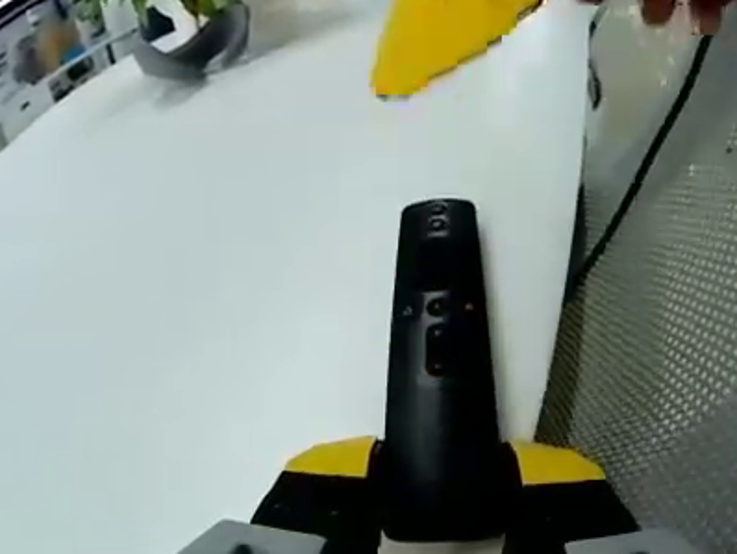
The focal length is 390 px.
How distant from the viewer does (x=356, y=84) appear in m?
0.35

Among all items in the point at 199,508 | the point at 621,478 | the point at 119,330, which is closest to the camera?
the point at 621,478

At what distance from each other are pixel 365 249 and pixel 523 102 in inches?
7.91

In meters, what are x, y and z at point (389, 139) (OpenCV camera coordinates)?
(0.013, -0.097, 0.268)

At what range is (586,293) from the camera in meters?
0.17

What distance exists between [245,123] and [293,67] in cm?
13.9

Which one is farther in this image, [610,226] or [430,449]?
[610,226]

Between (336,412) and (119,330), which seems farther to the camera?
(119,330)

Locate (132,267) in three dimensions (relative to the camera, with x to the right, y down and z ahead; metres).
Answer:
(-0.156, -0.002, 0.223)

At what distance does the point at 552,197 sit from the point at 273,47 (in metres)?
0.49

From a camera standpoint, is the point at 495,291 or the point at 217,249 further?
the point at 217,249

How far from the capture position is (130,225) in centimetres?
25.4

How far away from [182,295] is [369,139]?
0.546ft

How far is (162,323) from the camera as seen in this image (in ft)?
0.62

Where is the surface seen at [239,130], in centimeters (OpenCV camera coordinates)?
(-11.9, -12.4, 31.7)

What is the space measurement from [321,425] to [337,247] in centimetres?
9.5

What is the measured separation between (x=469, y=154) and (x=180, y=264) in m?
0.20

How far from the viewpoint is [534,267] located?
0.568ft

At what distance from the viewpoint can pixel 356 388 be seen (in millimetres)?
153

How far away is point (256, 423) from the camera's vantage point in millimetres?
149

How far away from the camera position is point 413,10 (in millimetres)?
67

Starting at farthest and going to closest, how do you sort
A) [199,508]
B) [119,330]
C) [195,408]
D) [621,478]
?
[119,330], [195,408], [199,508], [621,478]

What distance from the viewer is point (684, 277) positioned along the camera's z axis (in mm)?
115
